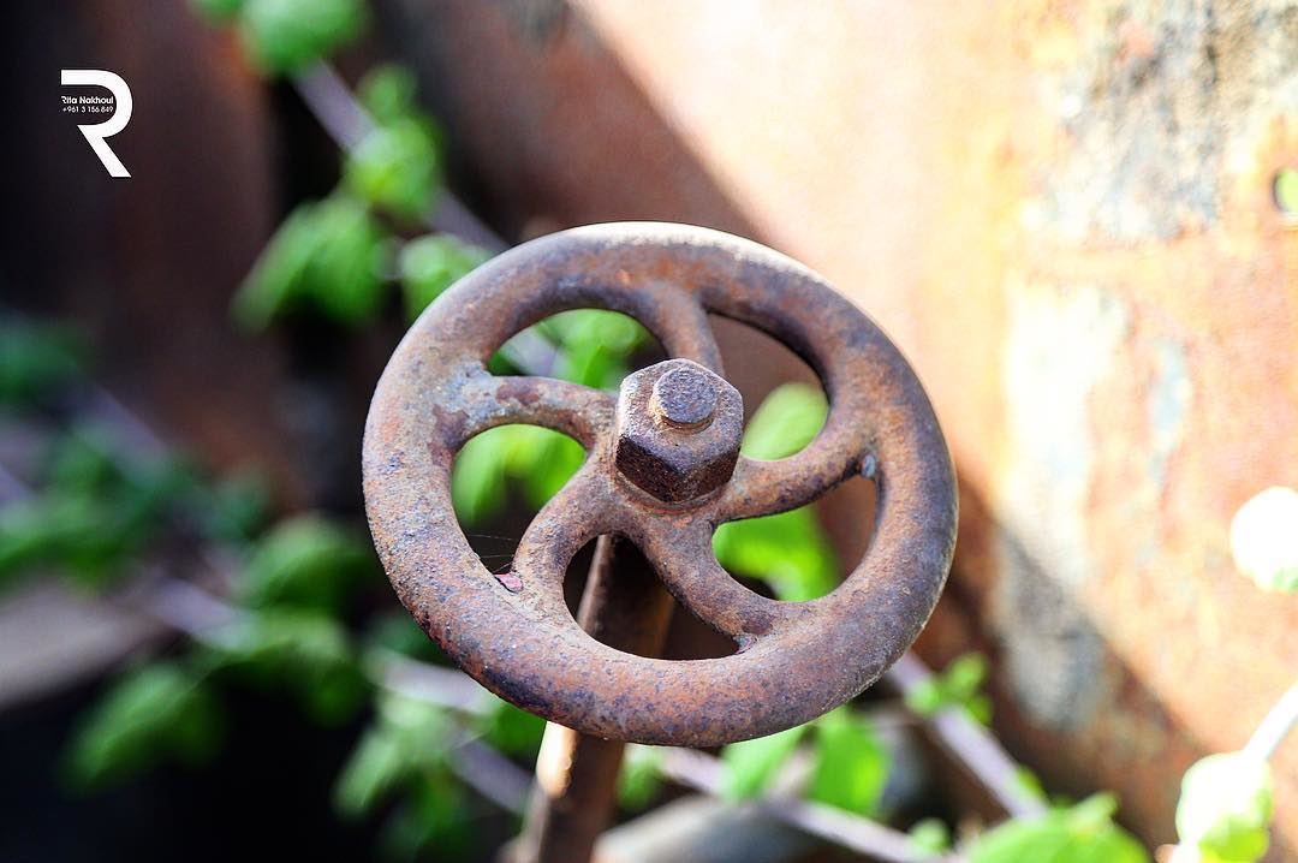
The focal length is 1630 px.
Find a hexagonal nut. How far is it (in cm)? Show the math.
Position in the image: (678, 429)
Endpoints: (678, 359), (678, 503)
Size in pixels = 503 - 359 = 144 px
Real size ~ 2.7 cm
Depth = focal length * real size / size in pixels = 1630 * 2.7 / 144 = 30.6 cm
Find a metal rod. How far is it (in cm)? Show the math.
Position in the image: (571, 751)
Endpoints: (553, 861), (636, 549)
Size in pixels = sqrt((636 - 553)**2 + (861 - 549)**2) = 323 px
Real size ~ 7.2 cm
Depth = focal length * real size / size in pixels = 1630 * 7.2 / 323 = 36.3 cm
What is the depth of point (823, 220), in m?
0.47
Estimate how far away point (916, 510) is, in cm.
31.0
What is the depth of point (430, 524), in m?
0.30
